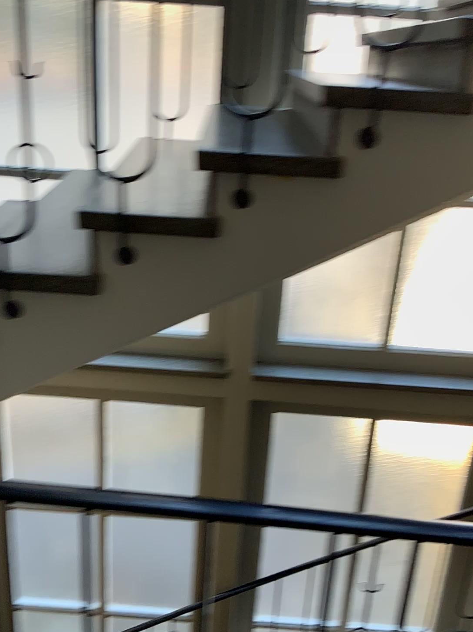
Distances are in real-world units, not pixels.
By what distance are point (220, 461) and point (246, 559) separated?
851mm

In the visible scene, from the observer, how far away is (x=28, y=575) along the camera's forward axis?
467cm

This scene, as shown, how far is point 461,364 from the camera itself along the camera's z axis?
3951 mm

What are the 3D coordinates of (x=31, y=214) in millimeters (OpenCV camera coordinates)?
(-641, -318, 2177)

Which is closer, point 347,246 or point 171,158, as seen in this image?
point 347,246

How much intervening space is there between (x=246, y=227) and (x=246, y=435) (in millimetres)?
2483

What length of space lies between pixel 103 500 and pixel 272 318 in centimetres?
274

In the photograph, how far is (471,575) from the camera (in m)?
4.44

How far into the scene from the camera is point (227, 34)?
11.1ft

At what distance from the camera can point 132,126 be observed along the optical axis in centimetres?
359

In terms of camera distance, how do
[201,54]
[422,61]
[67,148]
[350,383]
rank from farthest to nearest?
[350,383] → [201,54] → [67,148] → [422,61]

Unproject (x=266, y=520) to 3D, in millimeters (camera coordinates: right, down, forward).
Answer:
(49, 336, 1131)

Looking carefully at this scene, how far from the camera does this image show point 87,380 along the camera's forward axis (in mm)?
3986

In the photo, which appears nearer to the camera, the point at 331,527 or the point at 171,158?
the point at 331,527

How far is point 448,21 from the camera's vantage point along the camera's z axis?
1623 mm

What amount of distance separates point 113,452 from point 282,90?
2472mm

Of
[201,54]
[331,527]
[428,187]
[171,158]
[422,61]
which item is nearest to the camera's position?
[331,527]

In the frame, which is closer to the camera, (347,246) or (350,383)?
(347,246)

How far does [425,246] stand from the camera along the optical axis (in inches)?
150

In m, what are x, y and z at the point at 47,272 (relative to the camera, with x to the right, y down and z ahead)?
(-0.49, -0.11, 1.79)

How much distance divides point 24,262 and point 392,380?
8.44ft

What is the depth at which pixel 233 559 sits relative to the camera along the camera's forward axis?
460cm

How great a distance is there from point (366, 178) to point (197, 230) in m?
0.44
